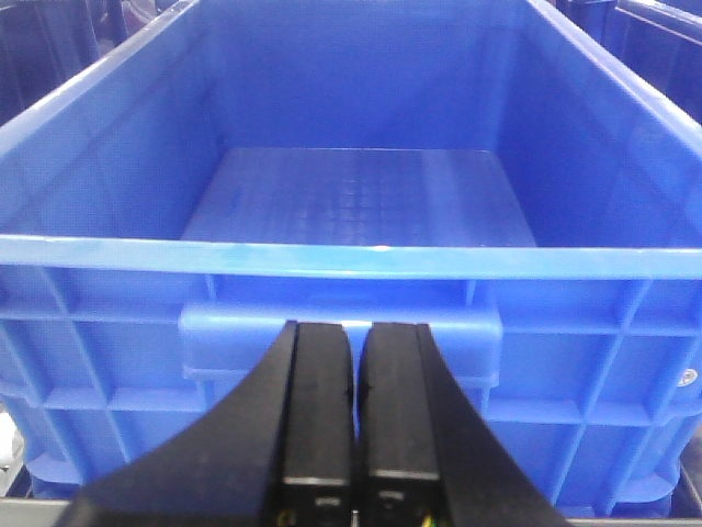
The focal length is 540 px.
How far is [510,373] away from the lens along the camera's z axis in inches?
7.84

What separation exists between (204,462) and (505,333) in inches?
5.41

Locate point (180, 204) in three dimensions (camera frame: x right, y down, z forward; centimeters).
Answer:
(-12.8, -2.8, 44.2)

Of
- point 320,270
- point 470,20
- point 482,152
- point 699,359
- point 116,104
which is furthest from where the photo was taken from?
point 482,152

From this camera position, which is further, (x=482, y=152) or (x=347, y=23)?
(x=482, y=152)

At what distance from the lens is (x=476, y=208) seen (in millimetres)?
476

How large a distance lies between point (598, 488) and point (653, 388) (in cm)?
6.7

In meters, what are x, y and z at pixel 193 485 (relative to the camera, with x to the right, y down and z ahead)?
(-0.017, 0.028, 0.062)

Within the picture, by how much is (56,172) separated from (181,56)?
8.38 inches

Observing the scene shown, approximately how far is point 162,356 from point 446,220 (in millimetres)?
311

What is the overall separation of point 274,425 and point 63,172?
236mm

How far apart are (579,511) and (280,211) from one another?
31.8 centimetres

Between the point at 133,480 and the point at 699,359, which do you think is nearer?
the point at 133,480

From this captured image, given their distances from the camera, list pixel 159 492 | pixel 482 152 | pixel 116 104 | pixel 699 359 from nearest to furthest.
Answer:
pixel 159 492, pixel 699 359, pixel 116 104, pixel 482 152

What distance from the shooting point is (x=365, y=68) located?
53.2 centimetres

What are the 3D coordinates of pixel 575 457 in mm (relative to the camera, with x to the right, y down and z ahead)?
(99, 91, 228)

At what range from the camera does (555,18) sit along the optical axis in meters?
0.42

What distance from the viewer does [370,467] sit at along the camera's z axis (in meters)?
0.07

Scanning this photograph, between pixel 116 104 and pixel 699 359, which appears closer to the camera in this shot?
pixel 699 359

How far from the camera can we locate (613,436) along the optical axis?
0.719 ft

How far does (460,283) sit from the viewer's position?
17.4cm

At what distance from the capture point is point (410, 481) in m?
0.07

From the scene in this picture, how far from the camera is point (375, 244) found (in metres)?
0.44
